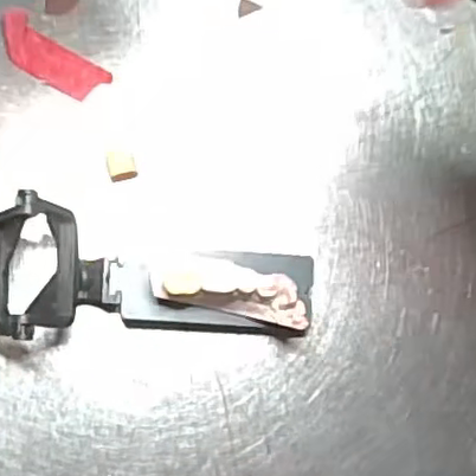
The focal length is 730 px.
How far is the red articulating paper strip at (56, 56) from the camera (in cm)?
24.8
